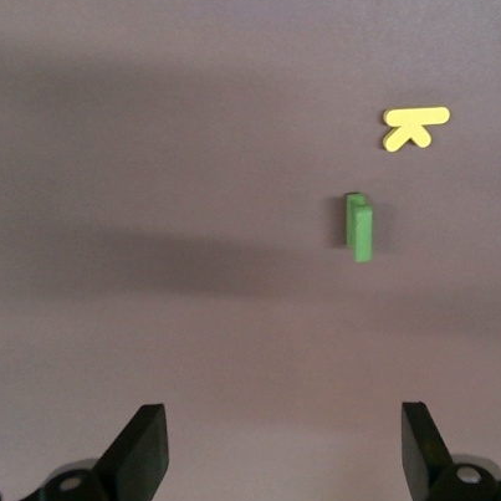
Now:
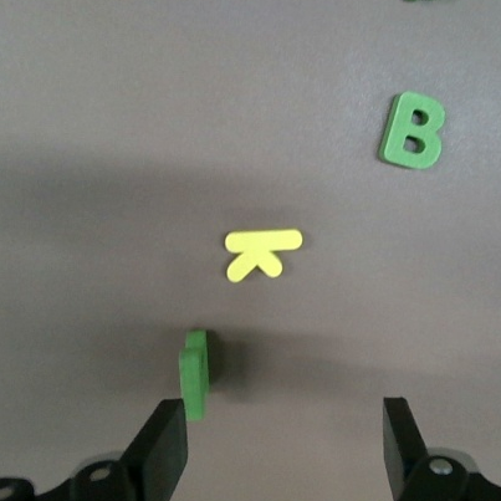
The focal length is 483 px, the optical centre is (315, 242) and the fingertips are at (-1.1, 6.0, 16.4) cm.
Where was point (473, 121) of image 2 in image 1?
out of view
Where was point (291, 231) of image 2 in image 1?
[440, 108]
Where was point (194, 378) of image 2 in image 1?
[367, 229]
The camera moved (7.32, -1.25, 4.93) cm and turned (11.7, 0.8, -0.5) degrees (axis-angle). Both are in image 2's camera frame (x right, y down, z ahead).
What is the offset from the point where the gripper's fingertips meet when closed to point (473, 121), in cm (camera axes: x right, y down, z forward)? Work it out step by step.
Match in image 1: out of view, so can't triangulate
Depth ≈ 21.8 cm
Right of the camera = (x − centre x) × depth / focal length = (473 − 315) × 21.8 / 483 = 7.1 cm
Down from the camera = (y − centre y) × depth / focal length = (121 − 242) × 21.8 / 483 = -5.5 cm
Offset = (right, down, depth) − fingertips = (7.1, -5.5, 21.8) − (-1.1, 6.0, 16.4) = (8.2, -11.5, 5.4) cm
Between the fingers? no
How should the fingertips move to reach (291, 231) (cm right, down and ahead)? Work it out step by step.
Match in image 1: (440, 108)
Lens distortion: small
Corrected for the turn = (440, 108) rotated by (-11.7, -0.8, 0.5) degrees = (429, 211)
Shift in x = 429 − 291 = 138 px
Pixels from centre = 429 − 315 = 114 px
Depth = (focal length × move right − pixels from centre × move ahead) / shift = (483 × 7.32 − 114 × 4.93) / 138 = (3535.56 − 562.02) / 138 = 2973.54 / 138 = 21.5 cm
Right of the camera = (x − centre x) × depth / focal length = (291 − 315) × 21.5 / 483 = -1.1 cm
Down from the camera = (y − centre y) × depth / focal length = (231 − 242) × 21.5 / 483 = -0.5 cm
Offset = (right, down, depth) − fingertips = (-1.1, -0.5, 21.5) − (-1.1, 6.0, 16.4) = (0.0, -6.5, 5.1) cm
Between the fingers? no
